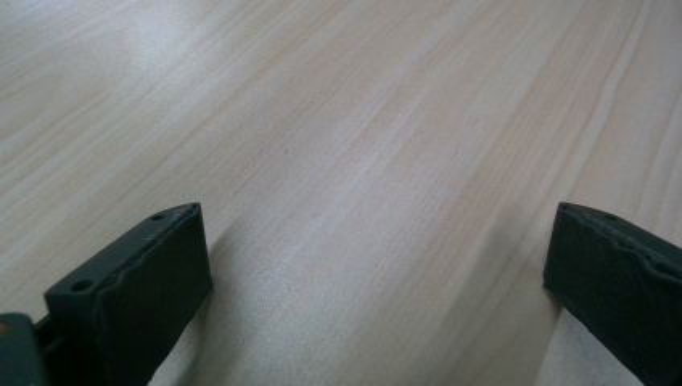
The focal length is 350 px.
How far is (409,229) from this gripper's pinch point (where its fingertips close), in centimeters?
1.3

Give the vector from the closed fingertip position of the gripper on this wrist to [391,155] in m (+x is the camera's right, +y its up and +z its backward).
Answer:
(0.007, 0.019, -0.005)

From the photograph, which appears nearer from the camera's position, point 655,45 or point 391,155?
point 391,155

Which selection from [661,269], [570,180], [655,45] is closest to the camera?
[661,269]

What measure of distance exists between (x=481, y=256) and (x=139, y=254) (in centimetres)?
8.8

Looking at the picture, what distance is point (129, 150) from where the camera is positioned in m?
0.12

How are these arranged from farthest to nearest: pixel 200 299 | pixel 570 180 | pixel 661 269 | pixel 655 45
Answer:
pixel 655 45 > pixel 570 180 > pixel 200 299 > pixel 661 269

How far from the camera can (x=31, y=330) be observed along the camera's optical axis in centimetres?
4.8

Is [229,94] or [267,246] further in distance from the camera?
[229,94]

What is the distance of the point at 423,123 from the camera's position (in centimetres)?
12.3

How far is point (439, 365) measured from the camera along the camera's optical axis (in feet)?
0.29

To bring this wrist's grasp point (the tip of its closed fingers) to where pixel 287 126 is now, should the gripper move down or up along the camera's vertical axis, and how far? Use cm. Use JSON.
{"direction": "up", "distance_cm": 3.0}

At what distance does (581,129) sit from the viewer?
0.397 feet

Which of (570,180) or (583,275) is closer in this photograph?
(583,275)

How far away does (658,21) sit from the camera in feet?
0.47

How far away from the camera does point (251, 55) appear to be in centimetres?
13.8

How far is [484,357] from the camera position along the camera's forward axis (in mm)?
90

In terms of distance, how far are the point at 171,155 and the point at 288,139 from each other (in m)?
0.04

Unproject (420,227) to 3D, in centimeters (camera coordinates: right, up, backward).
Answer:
(2.5, -1.1, -10.6)

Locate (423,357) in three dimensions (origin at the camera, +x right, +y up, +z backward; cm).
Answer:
(2.2, -4.3, -9.0)

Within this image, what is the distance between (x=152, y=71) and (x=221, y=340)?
0.10 m

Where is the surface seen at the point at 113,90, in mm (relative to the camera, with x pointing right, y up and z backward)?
(-86, 38, -131)

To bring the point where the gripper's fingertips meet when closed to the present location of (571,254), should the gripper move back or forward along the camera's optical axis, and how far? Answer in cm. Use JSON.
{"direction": "back", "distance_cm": 3.7}

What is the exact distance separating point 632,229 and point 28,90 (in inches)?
7.55

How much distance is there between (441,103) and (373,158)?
3.5 centimetres

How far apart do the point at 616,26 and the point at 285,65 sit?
13.8 centimetres

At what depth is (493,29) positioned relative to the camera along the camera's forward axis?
0.14 metres
